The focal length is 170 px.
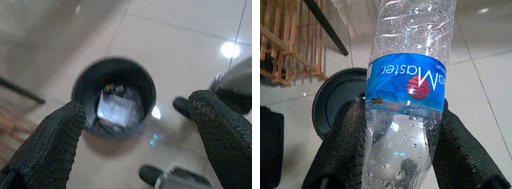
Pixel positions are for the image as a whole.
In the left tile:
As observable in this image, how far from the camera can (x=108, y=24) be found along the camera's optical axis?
822mm

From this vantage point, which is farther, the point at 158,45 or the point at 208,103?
the point at 158,45

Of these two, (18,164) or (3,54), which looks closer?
(18,164)

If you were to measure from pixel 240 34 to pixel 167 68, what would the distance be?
345mm

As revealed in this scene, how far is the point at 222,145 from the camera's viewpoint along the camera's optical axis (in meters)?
0.07

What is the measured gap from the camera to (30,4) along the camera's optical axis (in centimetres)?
87.1

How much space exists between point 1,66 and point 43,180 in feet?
3.21

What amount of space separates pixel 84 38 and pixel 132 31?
0.23 meters

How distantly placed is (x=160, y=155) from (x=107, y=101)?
28.2 centimetres

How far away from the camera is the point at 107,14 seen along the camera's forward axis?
83.5 cm

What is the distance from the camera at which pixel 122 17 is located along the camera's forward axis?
82.2 cm

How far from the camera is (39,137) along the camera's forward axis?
0.06 meters

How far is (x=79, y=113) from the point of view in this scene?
0.298 ft

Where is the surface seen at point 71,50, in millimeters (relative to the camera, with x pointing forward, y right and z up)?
(819, -262, 207)

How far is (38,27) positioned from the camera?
85.0 centimetres

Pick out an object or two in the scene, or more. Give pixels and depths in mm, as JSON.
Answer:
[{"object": "bin", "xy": [82, 83], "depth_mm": 567}]

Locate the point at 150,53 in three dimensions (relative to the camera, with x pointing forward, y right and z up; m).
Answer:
(0.757, 0.105, 0.177)

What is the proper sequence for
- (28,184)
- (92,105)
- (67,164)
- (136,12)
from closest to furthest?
(28,184)
(67,164)
(92,105)
(136,12)
